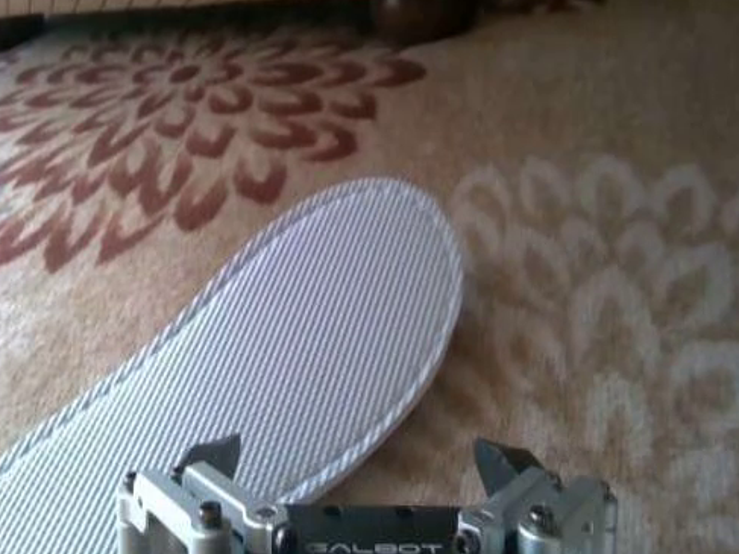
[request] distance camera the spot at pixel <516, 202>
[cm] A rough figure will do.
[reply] 35 cm
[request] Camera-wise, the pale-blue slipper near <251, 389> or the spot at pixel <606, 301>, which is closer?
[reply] The pale-blue slipper near <251, 389>
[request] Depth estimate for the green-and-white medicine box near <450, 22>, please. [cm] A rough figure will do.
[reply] Not found
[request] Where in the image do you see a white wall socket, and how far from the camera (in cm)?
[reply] Can't see any white wall socket
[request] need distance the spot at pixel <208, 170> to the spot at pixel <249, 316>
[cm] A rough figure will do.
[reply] 20 cm
